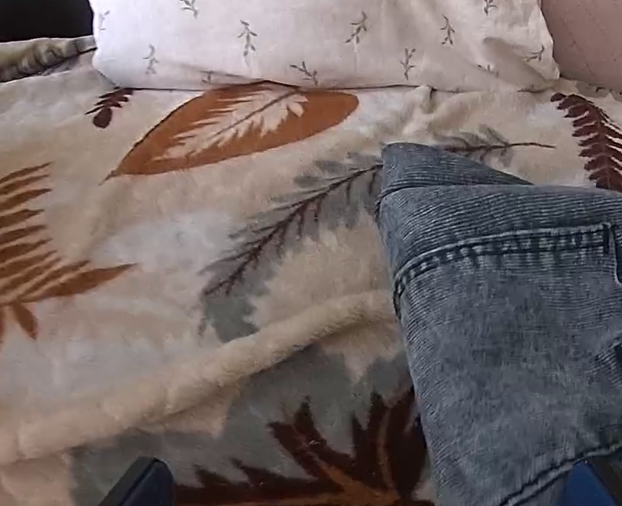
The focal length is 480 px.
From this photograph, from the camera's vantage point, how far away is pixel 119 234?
0.23 metres

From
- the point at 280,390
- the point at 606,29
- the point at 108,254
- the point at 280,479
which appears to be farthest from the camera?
the point at 606,29

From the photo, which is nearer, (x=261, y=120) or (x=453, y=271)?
(x=453, y=271)

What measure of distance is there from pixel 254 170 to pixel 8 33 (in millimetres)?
319

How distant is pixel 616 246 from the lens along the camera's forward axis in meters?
0.15

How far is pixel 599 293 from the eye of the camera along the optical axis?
5.73 inches

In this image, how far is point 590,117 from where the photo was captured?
0.35m

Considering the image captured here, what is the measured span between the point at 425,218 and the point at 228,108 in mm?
206

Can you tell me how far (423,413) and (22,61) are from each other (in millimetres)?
438

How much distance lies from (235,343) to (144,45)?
10.31 inches

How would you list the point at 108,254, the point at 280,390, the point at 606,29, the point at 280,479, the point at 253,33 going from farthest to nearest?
the point at 606,29
the point at 253,33
the point at 108,254
the point at 280,390
the point at 280,479

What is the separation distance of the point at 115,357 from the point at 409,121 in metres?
0.24

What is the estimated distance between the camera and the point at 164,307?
0.20 metres

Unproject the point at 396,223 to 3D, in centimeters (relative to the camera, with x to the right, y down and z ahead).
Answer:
(3.3, -1.2, 18.3)

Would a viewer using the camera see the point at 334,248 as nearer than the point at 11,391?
No

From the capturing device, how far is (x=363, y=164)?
0.900 feet

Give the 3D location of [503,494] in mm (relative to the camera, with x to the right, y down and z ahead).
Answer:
(49, 61, 103)

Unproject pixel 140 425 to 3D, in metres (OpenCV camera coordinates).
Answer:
(-0.065, 0.061, 0.160)

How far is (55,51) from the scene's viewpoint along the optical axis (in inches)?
14.26

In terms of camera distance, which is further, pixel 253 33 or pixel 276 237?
pixel 253 33

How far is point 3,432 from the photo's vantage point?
143 mm

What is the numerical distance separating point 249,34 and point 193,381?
0.25 m

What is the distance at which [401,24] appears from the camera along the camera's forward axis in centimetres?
32.4
